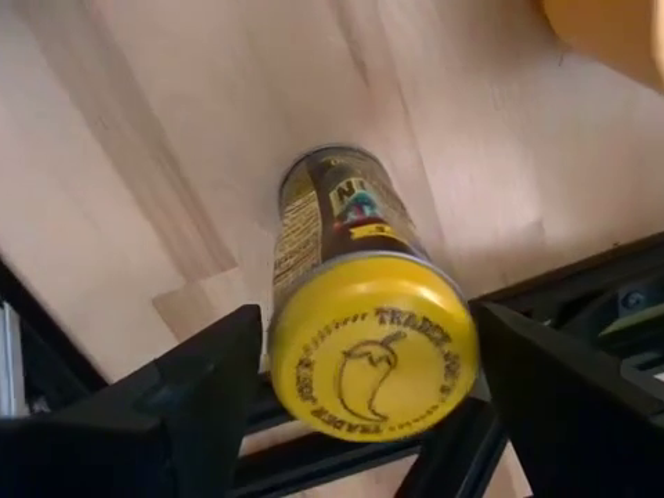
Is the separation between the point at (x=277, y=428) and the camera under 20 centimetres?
No.
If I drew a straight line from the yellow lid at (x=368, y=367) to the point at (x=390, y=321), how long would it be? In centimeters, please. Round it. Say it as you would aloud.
One centimetre.
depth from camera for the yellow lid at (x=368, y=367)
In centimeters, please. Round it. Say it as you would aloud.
Ten centimetres.
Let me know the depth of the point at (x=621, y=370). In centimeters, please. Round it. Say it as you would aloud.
Seven centimetres.
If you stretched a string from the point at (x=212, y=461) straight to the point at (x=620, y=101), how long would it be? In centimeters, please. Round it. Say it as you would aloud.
Twenty centimetres.
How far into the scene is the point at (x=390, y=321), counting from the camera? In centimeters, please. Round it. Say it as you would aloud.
Nine centimetres.
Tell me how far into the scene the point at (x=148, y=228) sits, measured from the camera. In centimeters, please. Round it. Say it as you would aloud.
Twenty centimetres.
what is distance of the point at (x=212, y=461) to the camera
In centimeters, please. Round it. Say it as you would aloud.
Seven centimetres.
